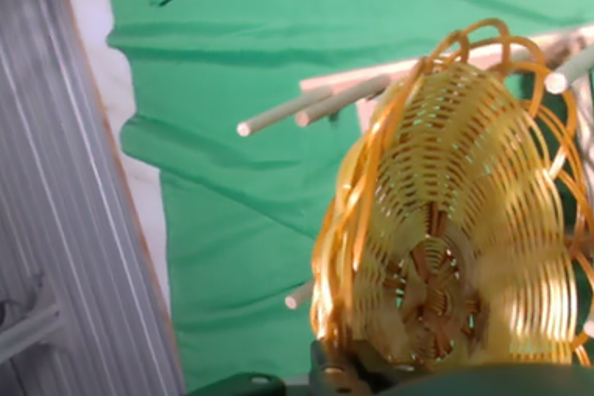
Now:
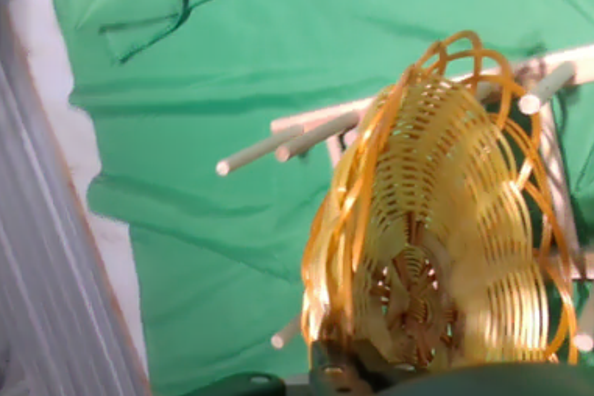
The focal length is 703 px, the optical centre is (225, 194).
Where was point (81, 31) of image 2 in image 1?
out of view
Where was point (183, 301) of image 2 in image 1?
[208, 247]
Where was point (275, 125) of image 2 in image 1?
[304, 84]
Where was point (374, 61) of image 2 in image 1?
[415, 22]
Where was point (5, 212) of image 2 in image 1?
[43, 146]
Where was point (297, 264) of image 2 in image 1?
[320, 221]
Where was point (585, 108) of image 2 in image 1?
out of view
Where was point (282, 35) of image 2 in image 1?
out of view
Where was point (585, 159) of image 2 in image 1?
out of view
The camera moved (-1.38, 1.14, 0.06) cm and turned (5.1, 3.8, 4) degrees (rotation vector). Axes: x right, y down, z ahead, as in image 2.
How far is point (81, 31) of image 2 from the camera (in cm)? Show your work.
Same point in image 1: out of view, so can't triangulate
Depth ≈ 58.0 cm
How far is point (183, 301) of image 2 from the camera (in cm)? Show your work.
Same point in image 1: (208, 247)
Lens distortion: small
Corrected for the turn = (208, 247) rotated by (-5.1, -3.8, -4) degrees = (167, 314)
Shift in x = 167 − 183 = -16 px
Pixels from centre = 167 − 225 = -58 px
Depth = (focal length × move right − pixels from centre × move ahead) / shift = (703 × (-1.38) − (-58) × 0.06) / (-16) = (-970.14 − (-3.48)) / (-16) = -966.66 / (-16) = 60.4 cm
